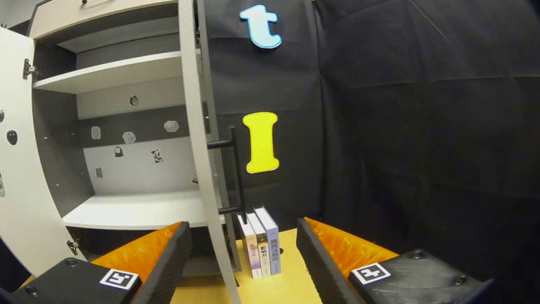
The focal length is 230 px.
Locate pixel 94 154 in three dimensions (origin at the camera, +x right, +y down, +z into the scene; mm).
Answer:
(-220, 12, 217)

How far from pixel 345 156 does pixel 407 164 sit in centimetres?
12.5

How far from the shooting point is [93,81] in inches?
6.05

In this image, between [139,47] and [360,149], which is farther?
[360,149]

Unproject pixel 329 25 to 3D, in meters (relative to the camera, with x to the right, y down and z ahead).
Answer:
(0.118, -0.252, 0.331)

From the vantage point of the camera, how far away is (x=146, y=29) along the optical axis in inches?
6.81

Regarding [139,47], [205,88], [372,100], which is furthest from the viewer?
[372,100]

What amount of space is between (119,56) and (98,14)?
10.4 centimetres

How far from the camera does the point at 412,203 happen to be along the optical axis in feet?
0.810

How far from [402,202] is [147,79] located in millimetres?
372

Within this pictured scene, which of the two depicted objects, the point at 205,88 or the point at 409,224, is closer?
the point at 205,88

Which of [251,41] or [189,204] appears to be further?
[251,41]

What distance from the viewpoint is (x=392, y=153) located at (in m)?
0.272

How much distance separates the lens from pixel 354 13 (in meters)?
0.267

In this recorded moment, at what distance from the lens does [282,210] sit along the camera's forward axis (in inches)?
15.74

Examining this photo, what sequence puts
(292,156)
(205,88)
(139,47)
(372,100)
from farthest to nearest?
(292,156), (372,100), (139,47), (205,88)

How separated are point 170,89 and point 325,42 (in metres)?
0.290

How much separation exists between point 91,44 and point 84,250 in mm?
267

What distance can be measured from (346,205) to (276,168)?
152mm

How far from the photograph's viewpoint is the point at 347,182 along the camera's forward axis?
36.7 centimetres

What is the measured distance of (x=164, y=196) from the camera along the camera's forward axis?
0.784 ft

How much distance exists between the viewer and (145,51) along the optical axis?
214 mm

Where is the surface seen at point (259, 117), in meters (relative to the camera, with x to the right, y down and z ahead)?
(-0.017, -0.063, 0.350)
